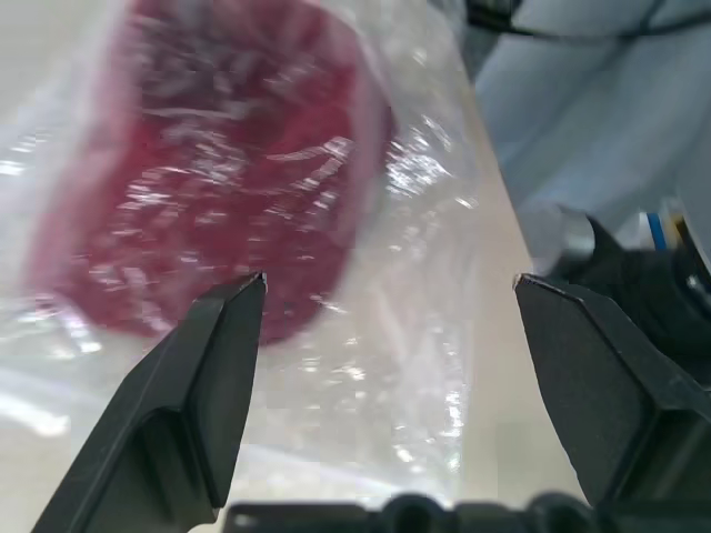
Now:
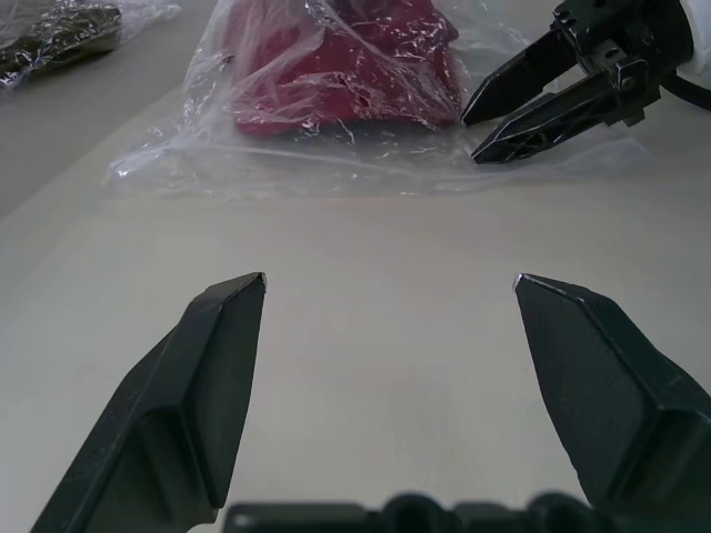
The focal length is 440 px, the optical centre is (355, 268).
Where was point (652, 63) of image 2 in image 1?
moved
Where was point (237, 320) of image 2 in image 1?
on the gripper
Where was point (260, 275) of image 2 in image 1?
on the gripper
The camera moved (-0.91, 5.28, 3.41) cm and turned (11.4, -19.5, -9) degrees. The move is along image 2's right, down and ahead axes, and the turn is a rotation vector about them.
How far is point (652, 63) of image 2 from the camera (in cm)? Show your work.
Same point in image 1: it moved, so can't triangulate
Depth ≈ 20.0 cm
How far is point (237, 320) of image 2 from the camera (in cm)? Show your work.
Same point in image 1: it moves with the camera, so can't triangulate
Depth ≈ 8.0 cm
